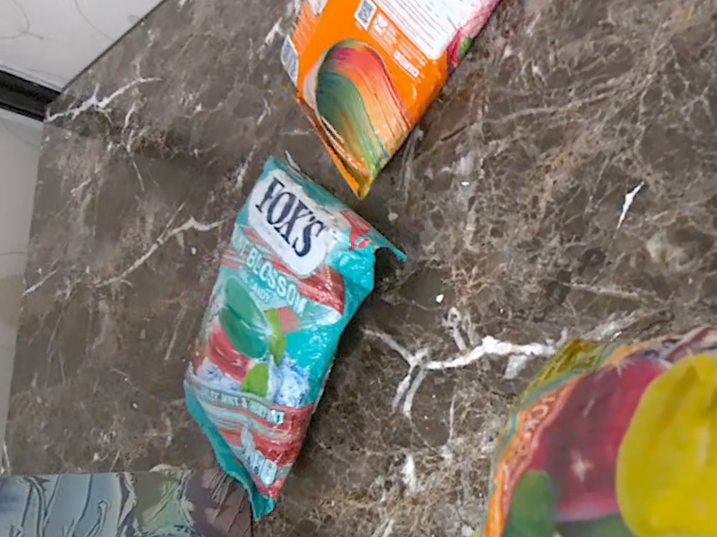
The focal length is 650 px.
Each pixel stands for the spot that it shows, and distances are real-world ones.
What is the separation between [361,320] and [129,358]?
272 millimetres

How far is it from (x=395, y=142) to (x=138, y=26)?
1.356ft

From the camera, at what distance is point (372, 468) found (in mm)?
318

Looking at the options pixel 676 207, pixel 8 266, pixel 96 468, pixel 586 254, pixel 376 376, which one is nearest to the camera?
pixel 676 207

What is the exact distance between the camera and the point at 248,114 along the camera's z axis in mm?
479

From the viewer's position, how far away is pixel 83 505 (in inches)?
13.22

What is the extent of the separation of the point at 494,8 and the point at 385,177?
0.097 m

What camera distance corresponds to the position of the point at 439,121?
32.8 cm

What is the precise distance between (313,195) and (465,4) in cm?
11.9

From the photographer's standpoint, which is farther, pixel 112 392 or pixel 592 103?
pixel 112 392

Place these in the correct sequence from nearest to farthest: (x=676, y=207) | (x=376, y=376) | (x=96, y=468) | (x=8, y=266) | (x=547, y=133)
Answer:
(x=676, y=207) < (x=547, y=133) < (x=376, y=376) < (x=96, y=468) < (x=8, y=266)

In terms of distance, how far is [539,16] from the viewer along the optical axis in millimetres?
289

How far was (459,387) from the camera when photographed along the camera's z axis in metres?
0.284

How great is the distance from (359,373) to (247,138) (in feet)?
0.657

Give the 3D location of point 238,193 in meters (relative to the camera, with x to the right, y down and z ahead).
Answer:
(-0.073, -0.045, 0.471)

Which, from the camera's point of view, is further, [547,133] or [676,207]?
[547,133]

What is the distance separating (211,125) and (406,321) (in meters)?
0.261

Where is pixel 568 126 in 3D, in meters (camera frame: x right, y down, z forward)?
(0.089, -0.056, 0.264)

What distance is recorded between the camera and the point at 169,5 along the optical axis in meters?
0.618

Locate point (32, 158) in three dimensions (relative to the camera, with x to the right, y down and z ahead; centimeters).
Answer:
(-36.0, -11.4, 87.9)

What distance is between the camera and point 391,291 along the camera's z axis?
1.089ft

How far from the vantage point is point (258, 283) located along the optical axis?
14.11 inches

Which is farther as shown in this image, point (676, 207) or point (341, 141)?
point (341, 141)
